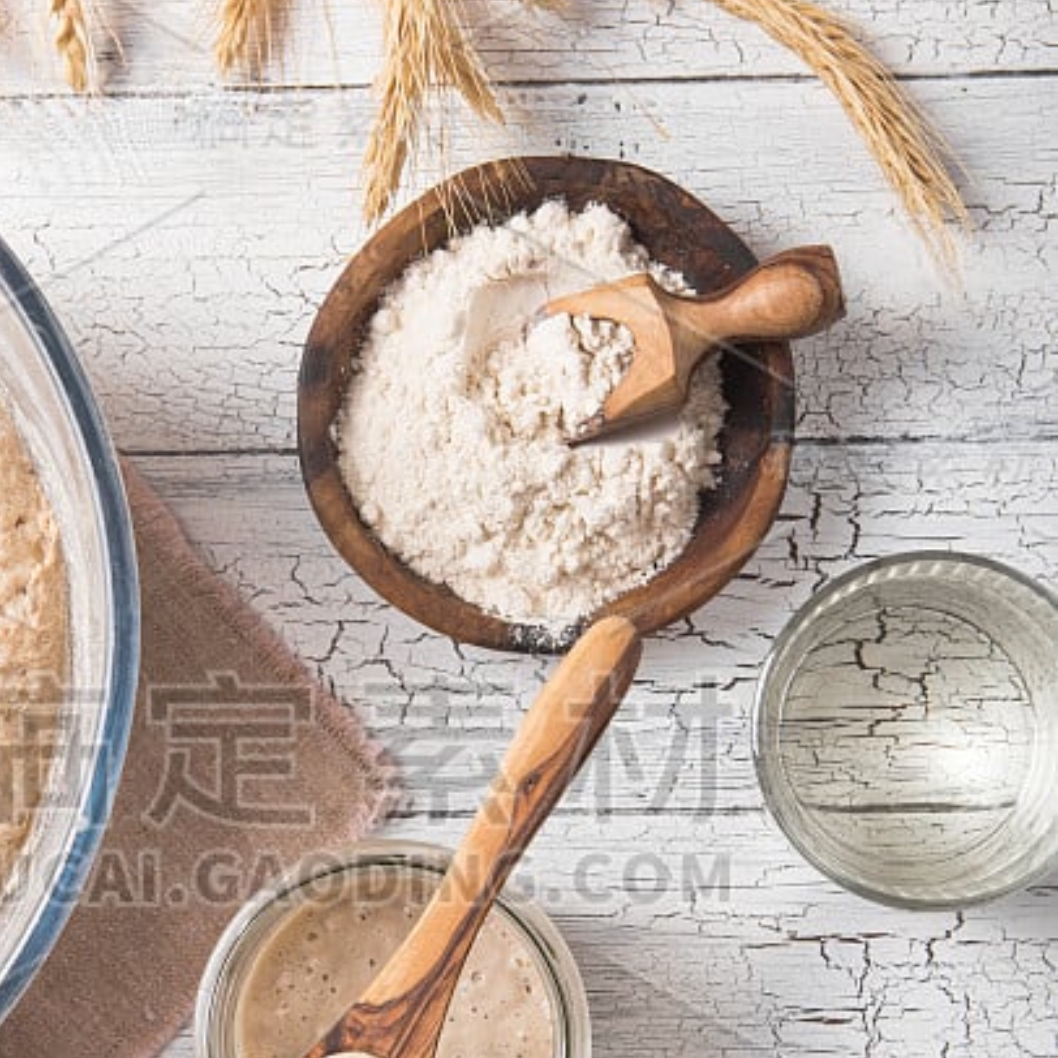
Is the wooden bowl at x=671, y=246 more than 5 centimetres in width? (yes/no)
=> Yes.
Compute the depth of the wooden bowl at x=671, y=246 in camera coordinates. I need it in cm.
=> 58.5
